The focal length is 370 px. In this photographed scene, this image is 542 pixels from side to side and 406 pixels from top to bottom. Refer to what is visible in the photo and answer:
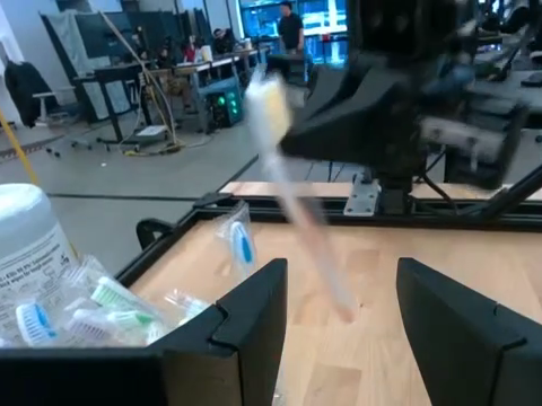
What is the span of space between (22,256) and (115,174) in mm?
3696

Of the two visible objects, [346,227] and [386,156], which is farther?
[346,227]

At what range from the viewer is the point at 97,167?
157.90 inches

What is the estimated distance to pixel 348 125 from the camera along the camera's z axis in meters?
0.201

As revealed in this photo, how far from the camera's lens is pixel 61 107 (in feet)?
15.617

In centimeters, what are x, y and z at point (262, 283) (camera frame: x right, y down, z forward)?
(-0.2, 1.9, 8.7)

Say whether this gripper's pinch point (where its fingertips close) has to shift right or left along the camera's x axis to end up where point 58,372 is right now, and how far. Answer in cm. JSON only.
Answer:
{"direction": "left", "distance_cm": 4.2}

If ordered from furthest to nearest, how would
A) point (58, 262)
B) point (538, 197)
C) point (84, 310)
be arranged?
point (538, 197) > point (58, 262) > point (84, 310)

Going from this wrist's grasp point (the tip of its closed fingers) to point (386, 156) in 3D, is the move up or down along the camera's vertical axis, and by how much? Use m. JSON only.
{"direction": "up", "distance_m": 0.049}

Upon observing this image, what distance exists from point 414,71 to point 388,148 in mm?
51

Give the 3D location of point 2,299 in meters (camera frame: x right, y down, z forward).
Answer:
(-0.198, 0.072, 0.290)

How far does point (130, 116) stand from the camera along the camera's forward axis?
16.338ft

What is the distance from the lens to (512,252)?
46.8cm

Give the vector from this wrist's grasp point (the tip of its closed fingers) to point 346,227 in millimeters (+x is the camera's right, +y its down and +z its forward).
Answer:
(105, 20, 491)

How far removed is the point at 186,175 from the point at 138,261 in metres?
2.906

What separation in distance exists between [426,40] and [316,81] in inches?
2.81

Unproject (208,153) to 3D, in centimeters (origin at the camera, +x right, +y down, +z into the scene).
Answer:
(-64.6, -51.5, 393.4)

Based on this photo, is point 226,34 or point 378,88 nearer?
point 378,88

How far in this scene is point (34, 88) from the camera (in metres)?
4.475

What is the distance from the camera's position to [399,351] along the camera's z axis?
360 millimetres

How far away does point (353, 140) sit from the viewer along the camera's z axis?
0.678 feet

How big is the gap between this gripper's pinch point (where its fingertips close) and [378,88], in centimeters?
13.3

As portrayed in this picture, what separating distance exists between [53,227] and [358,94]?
27.1cm

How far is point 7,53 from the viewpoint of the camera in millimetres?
4905

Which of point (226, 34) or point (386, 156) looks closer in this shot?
point (386, 156)

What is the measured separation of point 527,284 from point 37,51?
5.850 meters

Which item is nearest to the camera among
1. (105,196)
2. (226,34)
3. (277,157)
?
(277,157)
